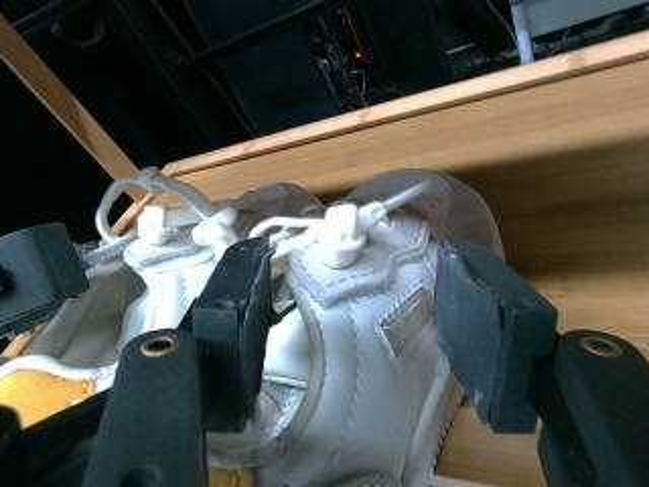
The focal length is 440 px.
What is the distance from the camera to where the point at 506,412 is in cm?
7.5

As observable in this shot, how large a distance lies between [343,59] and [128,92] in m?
0.83

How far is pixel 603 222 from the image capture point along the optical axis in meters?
0.16

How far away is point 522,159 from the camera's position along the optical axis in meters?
0.20

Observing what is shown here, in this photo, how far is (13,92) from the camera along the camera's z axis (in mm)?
1026

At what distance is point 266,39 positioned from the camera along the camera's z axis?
1.24 meters

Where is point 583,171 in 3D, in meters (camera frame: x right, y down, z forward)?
(0.105, -0.029, 0.181)

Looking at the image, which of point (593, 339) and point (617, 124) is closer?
point (593, 339)

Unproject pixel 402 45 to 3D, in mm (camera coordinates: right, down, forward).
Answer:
(303, -770, 1717)

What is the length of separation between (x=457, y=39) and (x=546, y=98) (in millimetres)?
1700

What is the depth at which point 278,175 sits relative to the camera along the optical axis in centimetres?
29.4

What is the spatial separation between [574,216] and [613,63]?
108 mm

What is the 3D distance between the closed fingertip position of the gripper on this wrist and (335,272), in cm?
1.1

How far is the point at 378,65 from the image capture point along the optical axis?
183.1 centimetres

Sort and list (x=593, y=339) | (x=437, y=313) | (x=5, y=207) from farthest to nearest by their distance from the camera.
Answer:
(x=5, y=207) > (x=437, y=313) > (x=593, y=339)

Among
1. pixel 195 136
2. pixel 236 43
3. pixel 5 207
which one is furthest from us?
pixel 195 136

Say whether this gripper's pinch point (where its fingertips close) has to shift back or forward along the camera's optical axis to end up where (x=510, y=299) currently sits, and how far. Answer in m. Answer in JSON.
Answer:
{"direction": "back", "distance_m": 0.038}

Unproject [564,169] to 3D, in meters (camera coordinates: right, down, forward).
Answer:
(0.101, -0.031, 0.186)

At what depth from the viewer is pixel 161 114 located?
4.786ft

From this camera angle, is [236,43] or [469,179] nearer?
[469,179]

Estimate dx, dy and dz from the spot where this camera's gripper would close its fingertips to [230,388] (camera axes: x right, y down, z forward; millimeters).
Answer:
(-23, 17, -37)

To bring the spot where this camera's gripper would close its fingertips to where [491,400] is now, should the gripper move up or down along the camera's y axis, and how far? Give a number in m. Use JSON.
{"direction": "down", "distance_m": 0.018}

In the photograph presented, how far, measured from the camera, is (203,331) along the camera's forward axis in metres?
0.07

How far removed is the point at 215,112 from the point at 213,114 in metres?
0.02

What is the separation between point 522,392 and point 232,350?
49 millimetres

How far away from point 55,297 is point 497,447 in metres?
0.13

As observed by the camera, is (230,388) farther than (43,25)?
No
